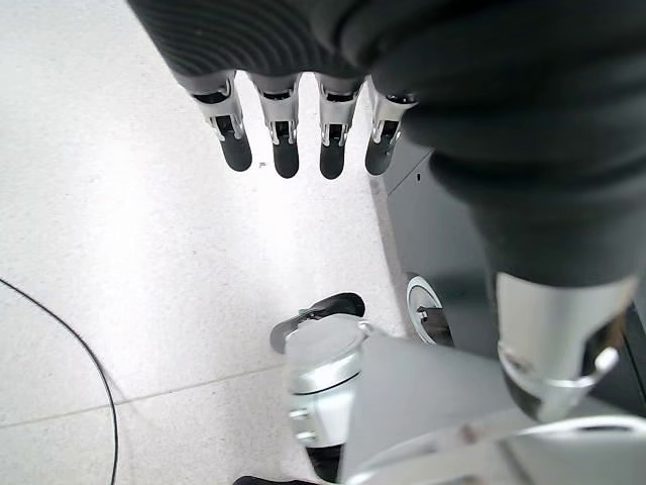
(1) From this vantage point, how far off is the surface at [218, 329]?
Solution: 0.561m
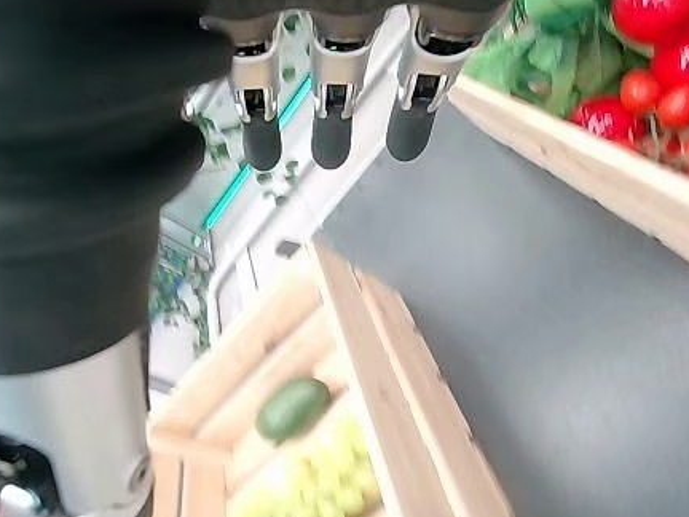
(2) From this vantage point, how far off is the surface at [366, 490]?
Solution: 0.467m
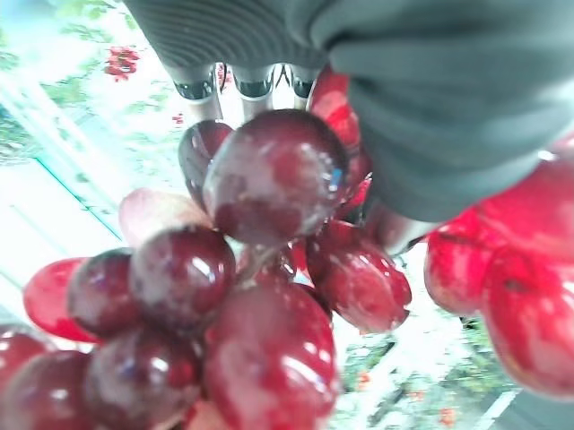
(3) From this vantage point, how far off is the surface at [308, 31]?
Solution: 0.071m
